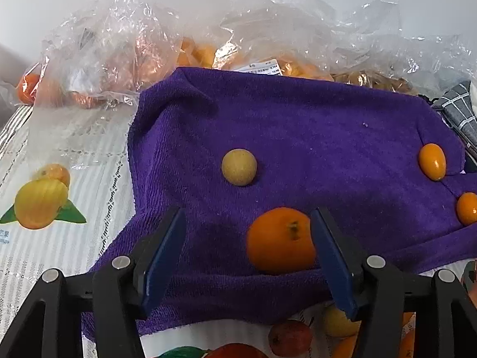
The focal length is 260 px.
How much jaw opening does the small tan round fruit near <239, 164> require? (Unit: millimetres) 25
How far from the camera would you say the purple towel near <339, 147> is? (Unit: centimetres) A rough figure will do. 24
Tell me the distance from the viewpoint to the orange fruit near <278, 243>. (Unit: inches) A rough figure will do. 5
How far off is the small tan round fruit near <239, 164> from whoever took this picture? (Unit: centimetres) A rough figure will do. 18
